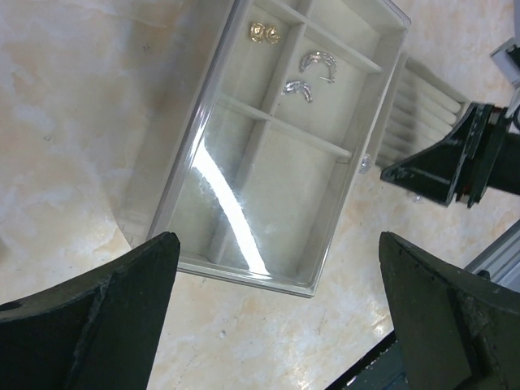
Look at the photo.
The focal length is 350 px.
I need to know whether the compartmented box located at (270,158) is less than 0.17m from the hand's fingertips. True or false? True
